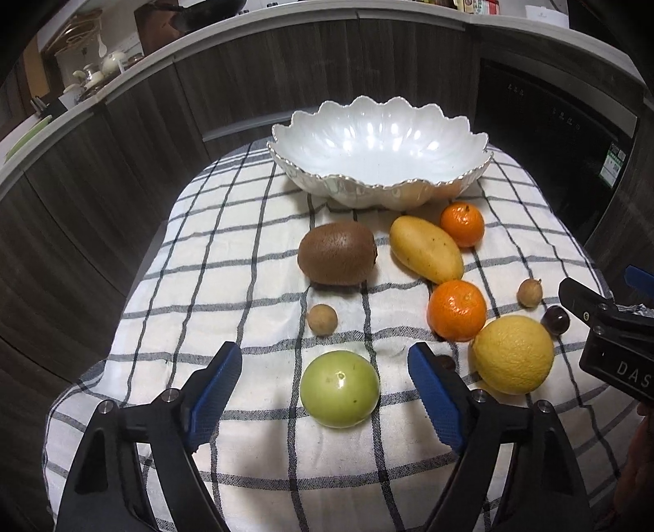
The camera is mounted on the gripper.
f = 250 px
camera to the white bowl located at (398, 156) distance pls Depth: 33.3 cm.
Tell me if the kiwi located at (339, 252) would slide into a 10 cm opening without touching the sides. Yes.
Depth check: which is nearer the camera, the lemon located at (514, 348) or the kiwi located at (339, 252)? The lemon is closest.
